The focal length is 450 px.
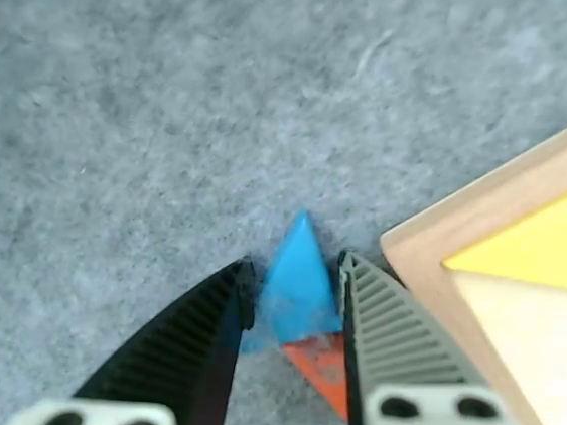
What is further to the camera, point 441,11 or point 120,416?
point 441,11

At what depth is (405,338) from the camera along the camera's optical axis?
9.2 cm

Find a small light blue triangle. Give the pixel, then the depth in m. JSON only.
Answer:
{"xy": [300, 283], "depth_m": 0.116}

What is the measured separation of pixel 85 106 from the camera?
10.5 cm

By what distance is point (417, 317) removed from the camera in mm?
98

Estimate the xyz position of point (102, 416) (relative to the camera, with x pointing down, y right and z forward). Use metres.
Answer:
(0.033, -0.029, 0.073)

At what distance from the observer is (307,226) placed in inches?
4.45

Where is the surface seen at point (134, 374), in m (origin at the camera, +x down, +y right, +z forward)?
(0.030, -0.028, 0.085)

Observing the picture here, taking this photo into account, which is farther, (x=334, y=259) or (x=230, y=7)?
(x=334, y=259)

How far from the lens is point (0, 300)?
0.421ft

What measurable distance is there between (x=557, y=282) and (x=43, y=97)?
12.9cm

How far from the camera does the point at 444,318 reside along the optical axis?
0.117 metres

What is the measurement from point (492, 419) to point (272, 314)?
6.0cm

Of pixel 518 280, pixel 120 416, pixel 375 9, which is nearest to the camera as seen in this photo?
pixel 120 416

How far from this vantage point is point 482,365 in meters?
0.123

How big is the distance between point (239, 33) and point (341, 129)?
31 mm

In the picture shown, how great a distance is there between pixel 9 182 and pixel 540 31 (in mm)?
128

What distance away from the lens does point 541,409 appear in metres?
0.138
